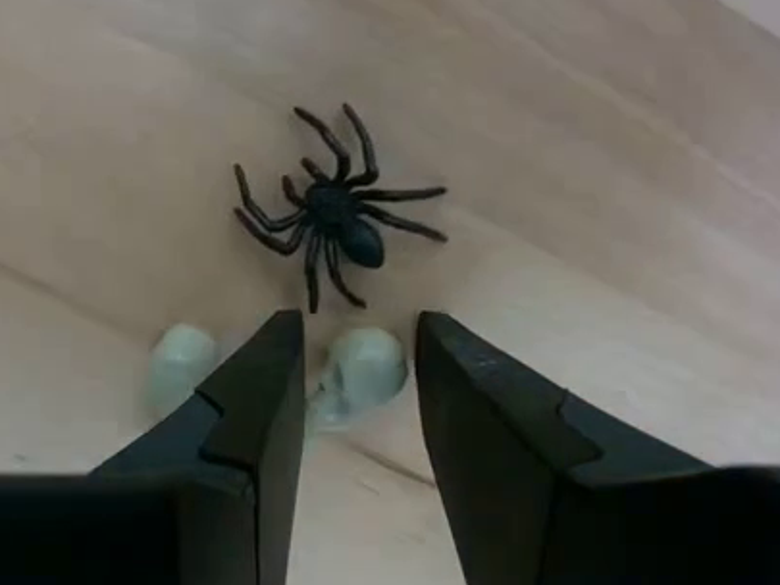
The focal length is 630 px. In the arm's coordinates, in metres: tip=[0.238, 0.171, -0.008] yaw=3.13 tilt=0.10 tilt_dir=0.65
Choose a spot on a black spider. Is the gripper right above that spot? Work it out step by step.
Black spider: pixel (339, 214)
Spot straight below the gripper: (374, 345)
Offset right in the picture ≈ -0.006 m
Offset up in the picture ≈ 0.026 m
Picture right, in the arm's axes = (cos(yaw), sin(yaw)) = (cos(3.13), sin(3.13)) = (-1.000, 0.012)
Picture up, in the arm's axes = (-sin(yaw), cos(yaw)) = (-0.012, -1.000)
Move = offset right × picture right + offset up × picture up = -0.006 × (-1.000, 0.012) + 0.026 × (-0.012, -1.000) = (0.006, -0.026) m
New position = tip + move = (0.238, 0.171) + (0.006, -0.026) = (0.244, 0.145) m
Length of the move = √(0.006² + (-0.026)²) = 0.027 m
Lined up (within 0.02 m)? 0.027 ≥ 0.02, so no
